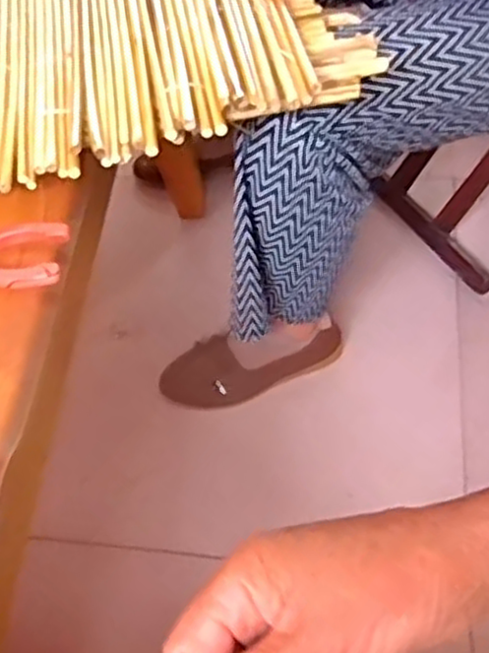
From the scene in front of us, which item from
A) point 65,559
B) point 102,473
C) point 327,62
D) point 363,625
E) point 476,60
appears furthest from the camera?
point 102,473

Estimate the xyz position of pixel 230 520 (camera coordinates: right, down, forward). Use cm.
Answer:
(-1.7, 22.6, 84.8)

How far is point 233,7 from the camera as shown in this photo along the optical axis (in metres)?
0.599

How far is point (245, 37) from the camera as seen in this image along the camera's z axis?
57.0 centimetres

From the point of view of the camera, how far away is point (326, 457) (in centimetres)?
85.7

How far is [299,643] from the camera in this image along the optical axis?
241mm

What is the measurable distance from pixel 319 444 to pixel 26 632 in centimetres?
38.7

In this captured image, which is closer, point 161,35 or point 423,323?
point 161,35

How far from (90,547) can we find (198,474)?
0.498 feet

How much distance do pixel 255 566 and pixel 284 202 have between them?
0.450m

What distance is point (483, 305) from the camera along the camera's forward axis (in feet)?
3.151

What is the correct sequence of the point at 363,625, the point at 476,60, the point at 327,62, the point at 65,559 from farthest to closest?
the point at 65,559
the point at 476,60
the point at 327,62
the point at 363,625

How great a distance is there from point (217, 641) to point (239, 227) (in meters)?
0.491

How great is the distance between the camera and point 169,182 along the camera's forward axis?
3.530 ft

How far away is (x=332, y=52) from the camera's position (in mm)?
574

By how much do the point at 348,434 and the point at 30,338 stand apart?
0.497m

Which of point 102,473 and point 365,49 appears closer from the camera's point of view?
point 365,49

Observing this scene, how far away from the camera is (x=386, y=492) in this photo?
84.2 centimetres

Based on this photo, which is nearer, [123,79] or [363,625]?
[363,625]

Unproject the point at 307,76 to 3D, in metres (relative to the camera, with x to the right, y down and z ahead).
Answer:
(0.045, -0.179, 0.538)

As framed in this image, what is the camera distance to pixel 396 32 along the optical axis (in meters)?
0.609

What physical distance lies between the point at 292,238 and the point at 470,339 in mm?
366

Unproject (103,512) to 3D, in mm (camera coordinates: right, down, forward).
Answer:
(-170, 224, 870)
